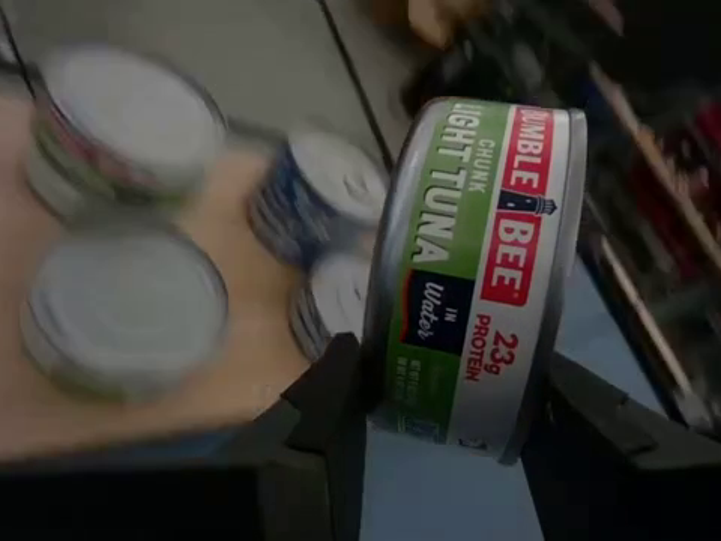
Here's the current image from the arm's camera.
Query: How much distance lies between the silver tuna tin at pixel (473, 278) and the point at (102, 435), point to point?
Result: In the real scene, the silver tuna tin at pixel (473, 278) and the point at (102, 435) are separated by 0.219 meters, point to point.
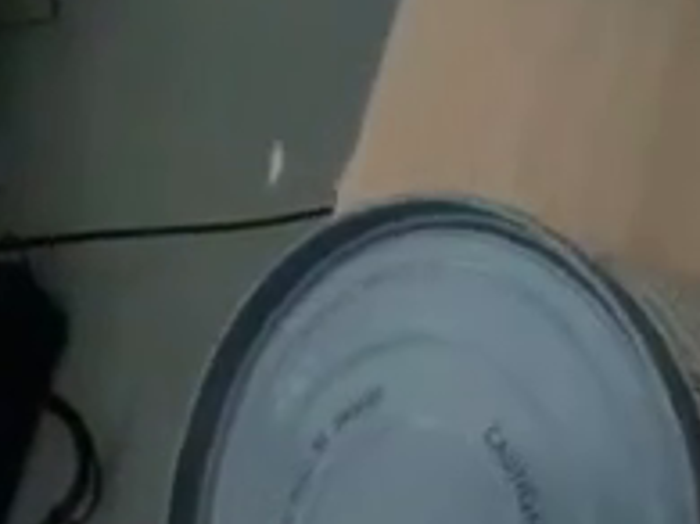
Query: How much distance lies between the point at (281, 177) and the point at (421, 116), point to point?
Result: In the real scene, the point at (281, 177) and the point at (421, 116) are separated by 1.458 meters, point to point.
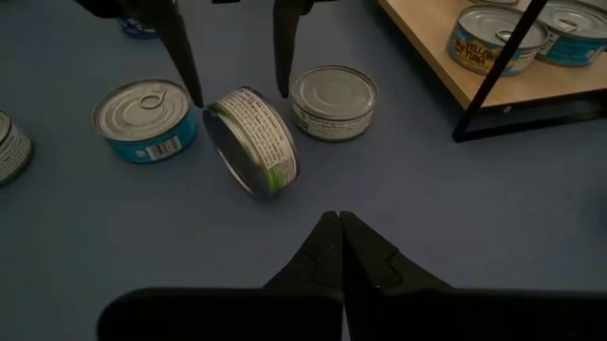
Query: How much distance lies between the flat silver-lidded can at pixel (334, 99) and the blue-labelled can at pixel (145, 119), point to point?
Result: In the real scene, the flat silver-lidded can at pixel (334, 99) and the blue-labelled can at pixel (145, 119) are separated by 0.176 meters, point to point.
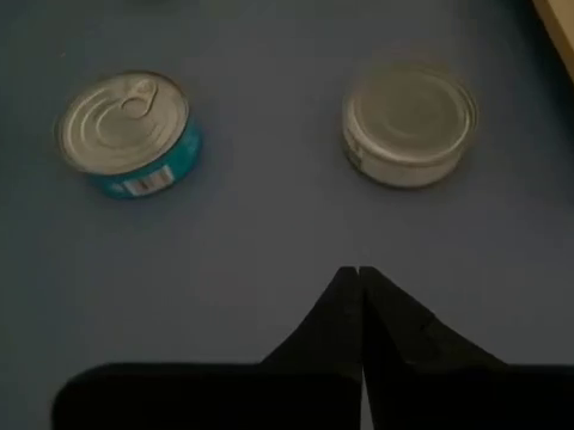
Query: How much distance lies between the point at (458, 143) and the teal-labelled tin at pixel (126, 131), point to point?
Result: In the real scene, the point at (458, 143) and the teal-labelled tin at pixel (126, 131) are separated by 0.210 meters, point to point.
